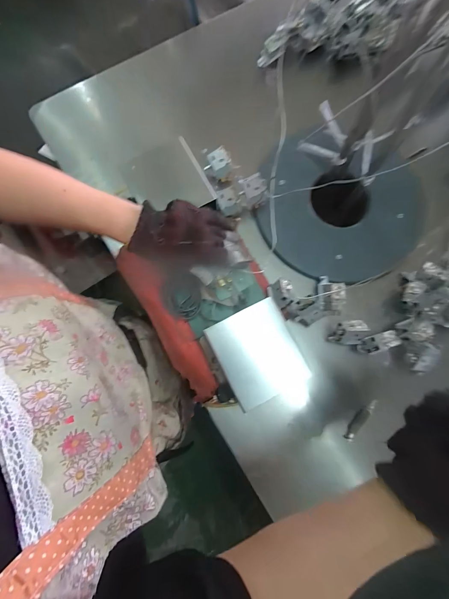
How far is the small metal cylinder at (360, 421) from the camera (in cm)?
44.1
